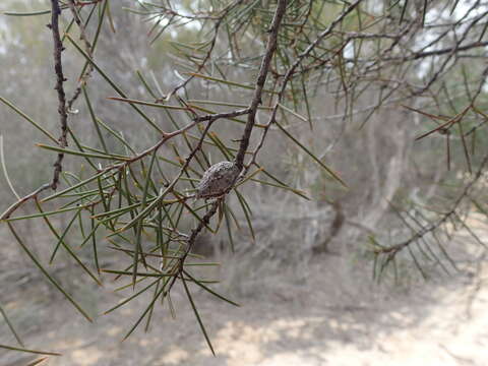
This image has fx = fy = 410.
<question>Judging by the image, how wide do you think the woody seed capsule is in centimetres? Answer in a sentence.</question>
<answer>The true width of the woody seed capsule is 1.3 centimeters.</answer>
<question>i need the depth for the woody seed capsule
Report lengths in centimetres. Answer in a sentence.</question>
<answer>The distance from the camera to the woody seed capsule is 18.8 centimeters.</answer>
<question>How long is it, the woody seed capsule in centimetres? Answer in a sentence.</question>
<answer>In the real world, the longest dimension of the woody seed capsule is about 2.3 centimeters.</answer>
